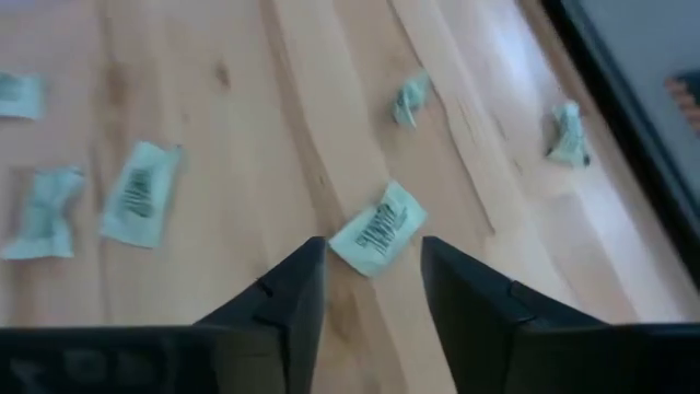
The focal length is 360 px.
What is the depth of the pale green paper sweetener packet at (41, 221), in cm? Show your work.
True size ≈ 5.0 cm
Endpoints: (37, 258), (49, 170)
Apparent size = sqrt((49 - 37)^2 + (258 - 170)^2) = 89 px
Depth = focal length * true size / apparent size = 360 * 5.0 / 89 = 20.2 cm
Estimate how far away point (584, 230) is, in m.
0.242
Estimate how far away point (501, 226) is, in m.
0.234
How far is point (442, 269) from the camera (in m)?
0.089
